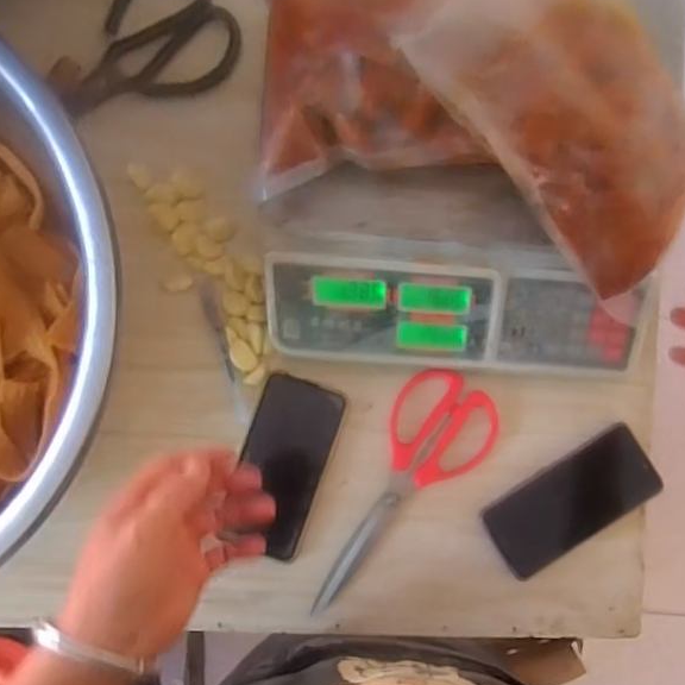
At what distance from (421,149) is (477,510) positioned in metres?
0.31

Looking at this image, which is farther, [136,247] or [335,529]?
[136,247]

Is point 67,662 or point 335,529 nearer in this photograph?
point 67,662

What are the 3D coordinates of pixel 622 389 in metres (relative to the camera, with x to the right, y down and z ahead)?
(0.268, 0.045, 0.603)

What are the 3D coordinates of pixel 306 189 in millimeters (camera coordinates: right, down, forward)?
(-22, -112, 556)

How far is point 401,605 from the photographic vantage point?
22.99 inches

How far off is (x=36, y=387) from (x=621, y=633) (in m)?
0.57

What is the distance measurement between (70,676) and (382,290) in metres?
0.36

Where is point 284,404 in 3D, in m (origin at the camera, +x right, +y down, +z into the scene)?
(-0.059, 0.075, 0.755)

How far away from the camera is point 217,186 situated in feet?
2.24

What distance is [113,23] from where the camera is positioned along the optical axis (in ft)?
2.33

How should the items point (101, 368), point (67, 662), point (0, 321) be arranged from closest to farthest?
point (67, 662)
point (101, 368)
point (0, 321)

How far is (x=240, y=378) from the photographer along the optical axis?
63.2cm

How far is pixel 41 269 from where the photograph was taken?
644 millimetres

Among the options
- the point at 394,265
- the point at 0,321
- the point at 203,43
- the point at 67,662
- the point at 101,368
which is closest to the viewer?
the point at 67,662

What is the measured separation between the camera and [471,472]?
1.957ft

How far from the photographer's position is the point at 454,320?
576mm

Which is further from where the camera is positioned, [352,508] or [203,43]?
[203,43]

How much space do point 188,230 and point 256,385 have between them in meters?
0.15

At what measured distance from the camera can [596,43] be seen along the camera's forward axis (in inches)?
16.61

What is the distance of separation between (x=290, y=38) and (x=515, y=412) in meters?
0.34

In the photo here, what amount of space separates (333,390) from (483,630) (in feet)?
0.87

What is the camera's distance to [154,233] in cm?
68.4
